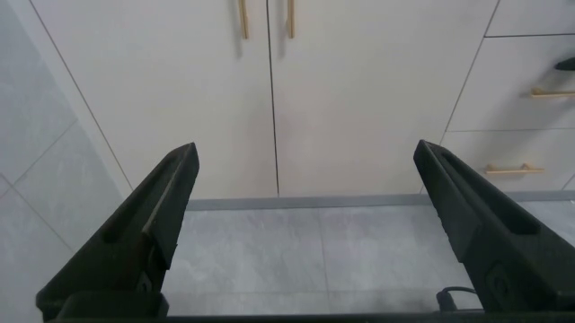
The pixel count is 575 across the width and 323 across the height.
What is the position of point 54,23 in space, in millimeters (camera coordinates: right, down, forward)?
(-401, -241, 492)

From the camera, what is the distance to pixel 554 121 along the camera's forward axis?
71.6 cm

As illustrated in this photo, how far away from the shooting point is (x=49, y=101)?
0.540 meters

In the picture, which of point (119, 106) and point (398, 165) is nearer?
point (119, 106)

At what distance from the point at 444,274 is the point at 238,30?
80.4cm

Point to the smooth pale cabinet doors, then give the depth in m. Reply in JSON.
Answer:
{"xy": [360, 90], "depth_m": 0.614}

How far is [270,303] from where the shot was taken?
755 mm

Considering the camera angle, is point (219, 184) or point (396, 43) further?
point (219, 184)

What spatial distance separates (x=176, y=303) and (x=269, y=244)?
0.291 metres

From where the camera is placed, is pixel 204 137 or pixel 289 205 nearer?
pixel 204 137

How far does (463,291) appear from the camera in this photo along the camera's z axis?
2.503 ft

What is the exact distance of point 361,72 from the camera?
58.8 cm

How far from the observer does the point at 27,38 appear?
1.626 ft

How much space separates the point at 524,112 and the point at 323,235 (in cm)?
60.1

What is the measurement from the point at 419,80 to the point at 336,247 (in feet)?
1.671

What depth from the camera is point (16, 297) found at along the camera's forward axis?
465 millimetres

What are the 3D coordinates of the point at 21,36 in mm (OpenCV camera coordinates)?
(-450, -216, 484)

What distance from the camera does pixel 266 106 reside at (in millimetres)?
629
